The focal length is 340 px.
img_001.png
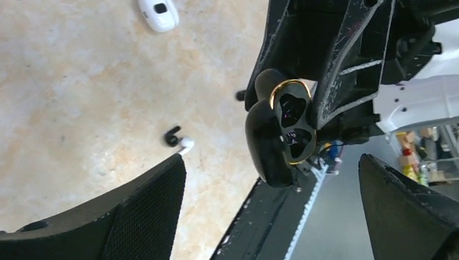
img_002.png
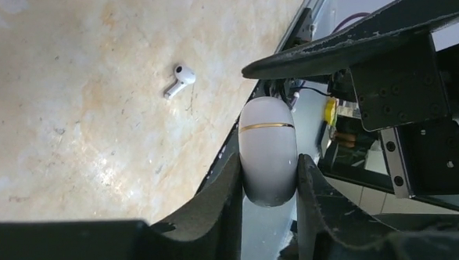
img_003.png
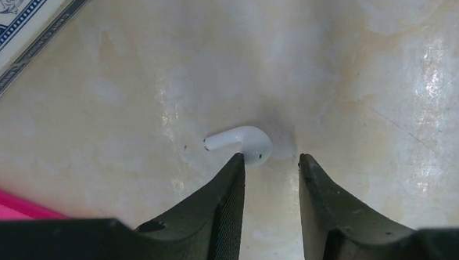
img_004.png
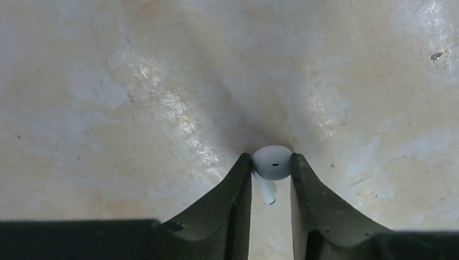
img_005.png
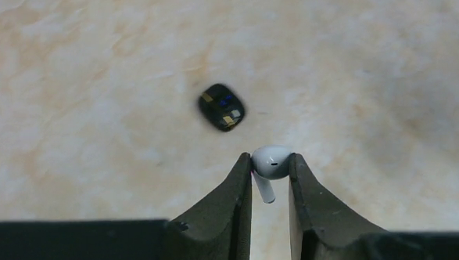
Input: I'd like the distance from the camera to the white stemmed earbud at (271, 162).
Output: 5.4 inches
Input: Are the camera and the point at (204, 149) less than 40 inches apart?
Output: yes
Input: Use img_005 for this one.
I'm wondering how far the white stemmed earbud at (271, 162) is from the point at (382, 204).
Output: 12.5 inches
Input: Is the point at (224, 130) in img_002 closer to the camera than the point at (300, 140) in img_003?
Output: no
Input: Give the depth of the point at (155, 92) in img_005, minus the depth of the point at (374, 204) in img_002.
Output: -142.8 inches
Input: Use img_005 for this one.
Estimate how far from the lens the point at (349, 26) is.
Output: 17.4 inches
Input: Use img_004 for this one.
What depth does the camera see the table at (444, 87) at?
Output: 5.1 inches
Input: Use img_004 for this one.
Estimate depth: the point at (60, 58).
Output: 5.3 inches
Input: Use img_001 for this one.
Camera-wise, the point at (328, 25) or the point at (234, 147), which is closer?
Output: the point at (328, 25)
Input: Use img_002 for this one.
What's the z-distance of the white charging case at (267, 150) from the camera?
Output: 4.8 inches
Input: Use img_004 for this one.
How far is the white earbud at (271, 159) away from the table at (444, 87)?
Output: 3.1 inches
